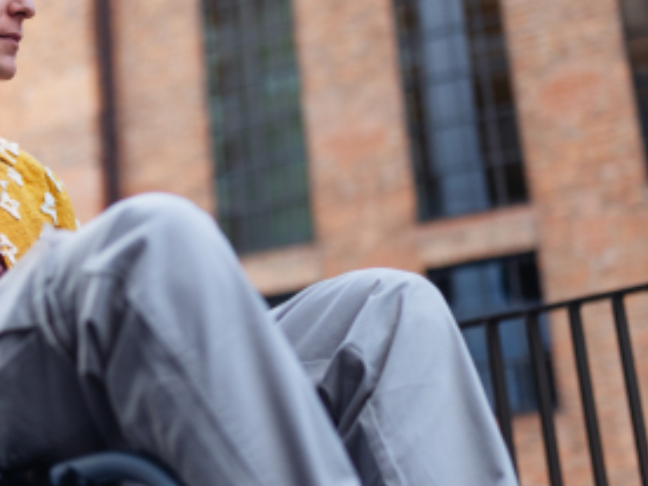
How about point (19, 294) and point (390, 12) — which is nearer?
point (19, 294)

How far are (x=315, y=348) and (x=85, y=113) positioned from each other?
16061mm

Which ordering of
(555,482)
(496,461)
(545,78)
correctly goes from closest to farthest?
(496,461) → (555,482) → (545,78)

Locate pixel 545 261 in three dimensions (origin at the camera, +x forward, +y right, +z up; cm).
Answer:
(1470, 292, -24)

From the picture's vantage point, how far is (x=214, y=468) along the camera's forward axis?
0.96 m

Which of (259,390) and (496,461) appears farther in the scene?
(496,461)

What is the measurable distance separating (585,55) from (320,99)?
3778mm

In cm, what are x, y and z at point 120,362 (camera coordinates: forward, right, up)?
(102, -19, -11)

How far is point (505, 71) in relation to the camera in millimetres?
15400

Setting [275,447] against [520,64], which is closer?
[275,447]

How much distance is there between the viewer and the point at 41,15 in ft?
56.6

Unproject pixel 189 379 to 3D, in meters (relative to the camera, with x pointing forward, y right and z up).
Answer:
(0.98, -0.12, -0.12)

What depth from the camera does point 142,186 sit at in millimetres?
16653

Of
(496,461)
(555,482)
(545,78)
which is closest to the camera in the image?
(496,461)

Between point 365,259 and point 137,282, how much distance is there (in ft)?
47.3

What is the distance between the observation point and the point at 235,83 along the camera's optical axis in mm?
16799

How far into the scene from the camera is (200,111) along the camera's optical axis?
659 inches

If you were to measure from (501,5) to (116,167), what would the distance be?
21.1 feet

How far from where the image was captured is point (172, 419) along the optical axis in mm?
983

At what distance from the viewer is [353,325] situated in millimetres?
1410

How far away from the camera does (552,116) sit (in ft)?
49.0

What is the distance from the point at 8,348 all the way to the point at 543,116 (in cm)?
1439

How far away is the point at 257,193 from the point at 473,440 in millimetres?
15209
